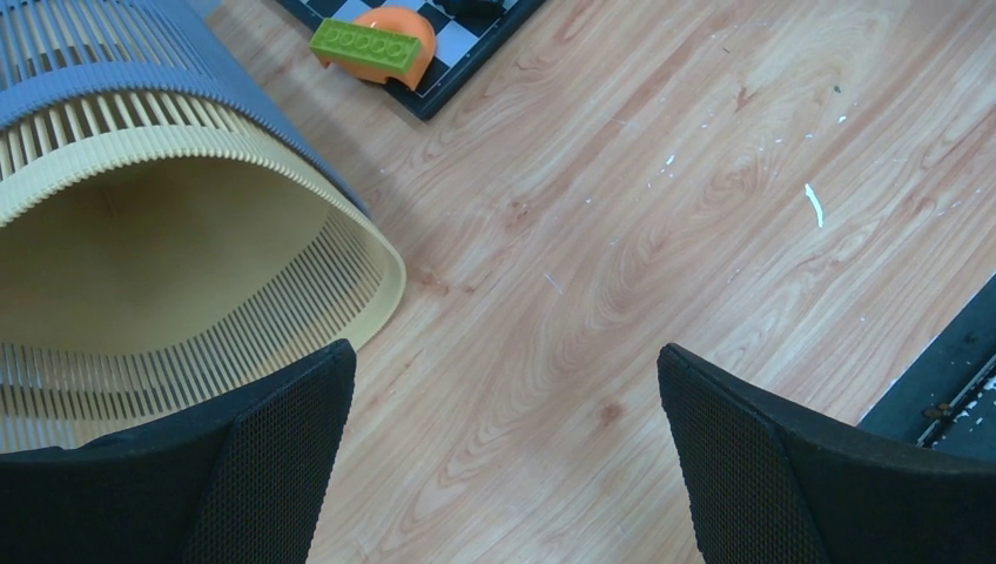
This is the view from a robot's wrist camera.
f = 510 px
Measured sideways from the fingers, the position of the green block @ (357, 44) is 13.1 cm to the left.
The gripper's remaining advance to be level with the green block @ (357, 44) is 34.3 cm.
